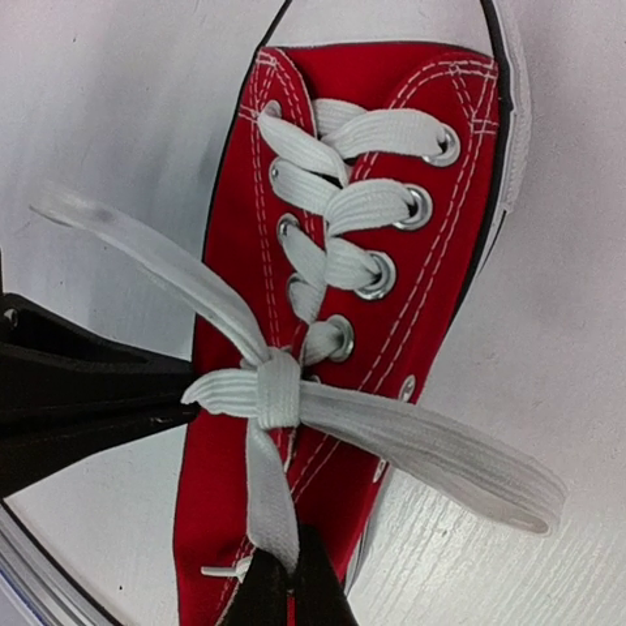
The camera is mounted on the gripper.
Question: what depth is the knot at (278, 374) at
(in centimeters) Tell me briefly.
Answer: Looking through the camera, the knot at (278, 374) is about 9.2 centimeters away.

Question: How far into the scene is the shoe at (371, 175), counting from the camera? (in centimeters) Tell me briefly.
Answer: Along the camera's viewing axis, the shoe at (371, 175) is 9.2 centimeters out.

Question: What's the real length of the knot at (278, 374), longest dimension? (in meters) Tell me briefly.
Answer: The estimate for the length of the knot at (278, 374) is 0.017 meters.

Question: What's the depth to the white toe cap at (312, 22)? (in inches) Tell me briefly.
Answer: The white toe cap at (312, 22) lies at roughly 4.1 inches from the camera.

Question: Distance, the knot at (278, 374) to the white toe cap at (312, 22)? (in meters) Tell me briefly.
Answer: From the knot at (278, 374) to the white toe cap at (312, 22) it is 0.092 meters.

